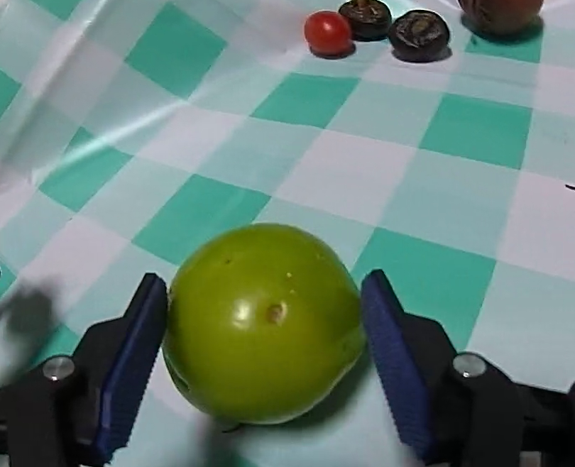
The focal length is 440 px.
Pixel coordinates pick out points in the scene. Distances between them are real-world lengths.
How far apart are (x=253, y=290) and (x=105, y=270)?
0.430 feet

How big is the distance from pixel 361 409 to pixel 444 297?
54mm

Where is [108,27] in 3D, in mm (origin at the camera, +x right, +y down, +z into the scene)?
(-129, -146, 270)

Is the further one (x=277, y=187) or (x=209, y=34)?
(x=209, y=34)

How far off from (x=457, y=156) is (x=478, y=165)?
1.2 centimetres

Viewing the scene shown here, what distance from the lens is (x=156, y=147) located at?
0.901 feet

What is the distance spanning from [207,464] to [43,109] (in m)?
0.26

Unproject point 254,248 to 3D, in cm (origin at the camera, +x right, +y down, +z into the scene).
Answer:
(-0.9, 0.4, 12.2)

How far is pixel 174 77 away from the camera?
0.29m

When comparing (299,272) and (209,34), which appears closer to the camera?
(299,272)

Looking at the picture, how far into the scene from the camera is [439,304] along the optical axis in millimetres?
161

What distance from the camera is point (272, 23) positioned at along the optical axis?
0.996 feet

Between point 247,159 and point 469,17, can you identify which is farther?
point 469,17

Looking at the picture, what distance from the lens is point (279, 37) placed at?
1.011 feet

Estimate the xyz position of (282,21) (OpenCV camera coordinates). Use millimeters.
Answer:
(-2, -160, 305)

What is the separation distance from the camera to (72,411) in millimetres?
70

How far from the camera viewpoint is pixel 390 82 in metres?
0.26

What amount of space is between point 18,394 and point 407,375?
0.07 m

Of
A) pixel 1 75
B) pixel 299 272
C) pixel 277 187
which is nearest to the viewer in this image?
pixel 299 272

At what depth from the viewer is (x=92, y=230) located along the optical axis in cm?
23.5

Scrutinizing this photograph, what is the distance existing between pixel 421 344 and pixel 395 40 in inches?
9.48

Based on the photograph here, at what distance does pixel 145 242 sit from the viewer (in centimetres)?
21.9

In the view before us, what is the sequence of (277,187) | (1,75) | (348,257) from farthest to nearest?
1. (1,75)
2. (277,187)
3. (348,257)
